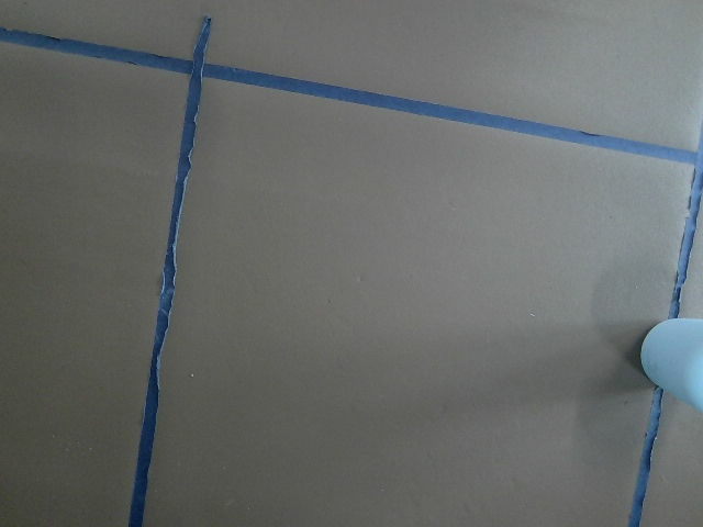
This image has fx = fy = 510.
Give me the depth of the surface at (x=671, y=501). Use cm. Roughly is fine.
43 cm.

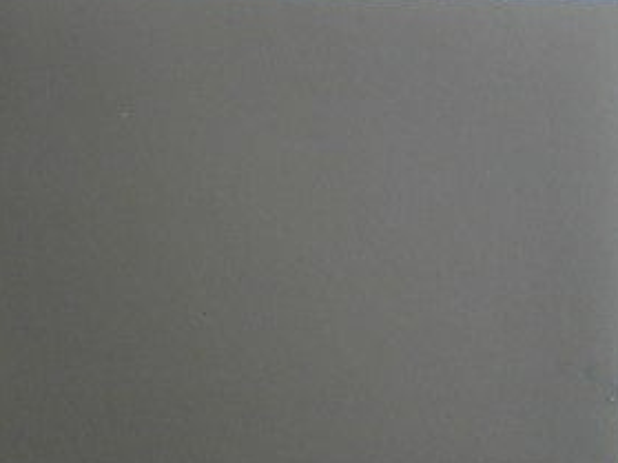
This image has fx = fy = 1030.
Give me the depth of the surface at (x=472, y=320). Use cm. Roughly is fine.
34 cm.

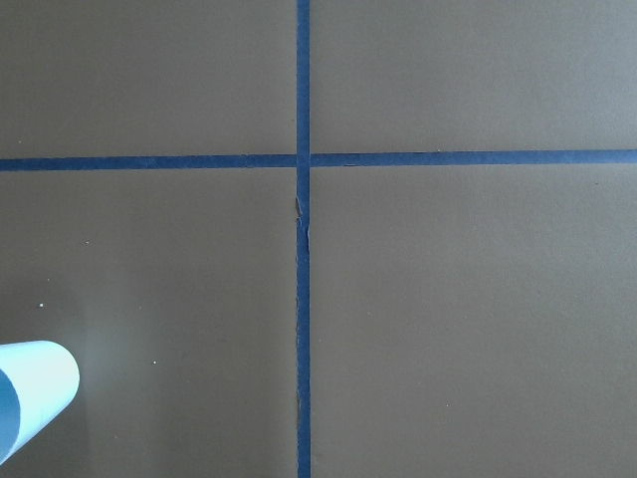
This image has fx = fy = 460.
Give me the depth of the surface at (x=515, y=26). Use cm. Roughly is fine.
35 cm.

